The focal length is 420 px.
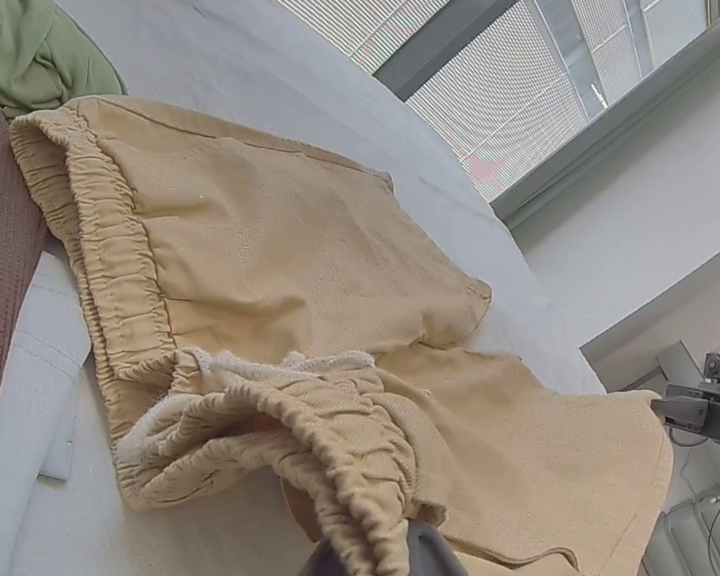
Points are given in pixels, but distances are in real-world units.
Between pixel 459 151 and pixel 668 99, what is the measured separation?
1143mm

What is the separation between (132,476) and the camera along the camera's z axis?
0.124 metres

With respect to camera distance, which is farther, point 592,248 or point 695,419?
point 592,248

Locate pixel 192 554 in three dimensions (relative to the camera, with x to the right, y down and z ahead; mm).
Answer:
(-62, 97, 131)

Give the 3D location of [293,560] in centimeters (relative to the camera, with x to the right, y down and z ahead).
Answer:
(-2.9, 11.5, 15.7)

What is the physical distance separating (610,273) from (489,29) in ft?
4.193

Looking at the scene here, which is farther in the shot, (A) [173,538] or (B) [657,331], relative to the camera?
(B) [657,331]

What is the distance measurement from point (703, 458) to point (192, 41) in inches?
116.97

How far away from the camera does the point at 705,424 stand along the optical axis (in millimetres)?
363

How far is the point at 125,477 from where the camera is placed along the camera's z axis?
0.126 meters

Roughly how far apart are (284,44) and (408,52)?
0.926 m

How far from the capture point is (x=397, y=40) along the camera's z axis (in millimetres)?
1412

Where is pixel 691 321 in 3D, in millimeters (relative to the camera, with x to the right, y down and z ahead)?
(1957, 180, 2075)

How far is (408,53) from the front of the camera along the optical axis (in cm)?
142.6

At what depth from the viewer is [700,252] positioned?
1632 millimetres

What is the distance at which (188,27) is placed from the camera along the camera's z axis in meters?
0.408

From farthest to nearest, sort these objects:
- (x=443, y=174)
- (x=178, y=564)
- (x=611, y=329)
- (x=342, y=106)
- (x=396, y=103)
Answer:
(x=611, y=329), (x=396, y=103), (x=443, y=174), (x=342, y=106), (x=178, y=564)

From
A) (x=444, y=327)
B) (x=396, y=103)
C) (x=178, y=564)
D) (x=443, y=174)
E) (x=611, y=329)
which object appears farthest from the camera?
(x=611, y=329)

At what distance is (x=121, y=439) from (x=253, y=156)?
0.227m

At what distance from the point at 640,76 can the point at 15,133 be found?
8.338 ft

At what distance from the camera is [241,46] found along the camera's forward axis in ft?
1.629

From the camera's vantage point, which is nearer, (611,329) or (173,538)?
(173,538)

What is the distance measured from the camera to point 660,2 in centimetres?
147.8
